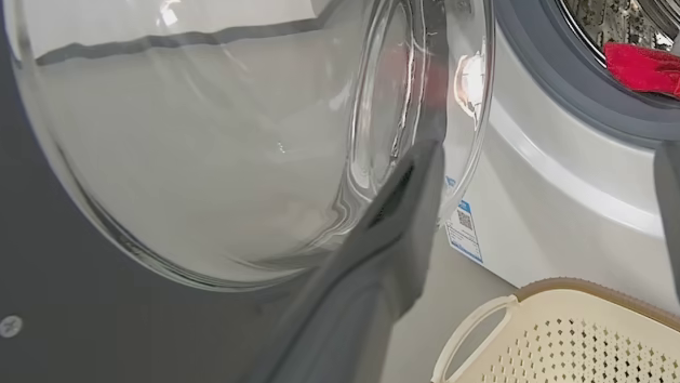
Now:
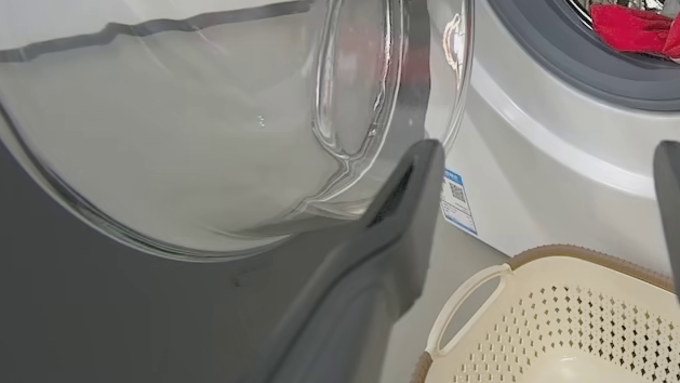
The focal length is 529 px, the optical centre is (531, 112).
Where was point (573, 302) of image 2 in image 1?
[577, 336]
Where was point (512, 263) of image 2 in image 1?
[519, 294]
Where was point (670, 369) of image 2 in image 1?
out of view
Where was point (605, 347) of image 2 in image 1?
out of view
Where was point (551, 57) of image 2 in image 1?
[565, 94]
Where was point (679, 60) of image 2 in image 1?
out of view
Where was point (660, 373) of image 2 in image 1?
out of view
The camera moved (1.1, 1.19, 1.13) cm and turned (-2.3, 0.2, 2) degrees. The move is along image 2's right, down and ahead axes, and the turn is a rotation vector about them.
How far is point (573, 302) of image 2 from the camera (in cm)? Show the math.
Same point in image 1: (577, 336)
Lens distortion: small
Corrected for the turn = (577, 336) rotated by (2.3, -0.2, -2) degrees = (582, 310)
Parallax in x = 582 - 573 = 9 px, too small to triangulate
Depth ≈ 57.2 cm
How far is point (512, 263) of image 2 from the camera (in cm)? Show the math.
Same point in image 1: (519, 294)
Lens distortion: small
Corrected for the turn = (519, 294) rotated by (2.3, -0.2, -2) degrees = (523, 271)
Parallax in x = 523 - 512 = 11 px
Pixels from centre = 523 - 531 = -8 px
Depth = (focal length * move right - pixels from centre * move ahead) / parallax = (529 * 1.1 - (-8) * 1.13) / 11 = (581.9 - (-9.04)) / 11 = 590.94 / 11 = 53.7 cm
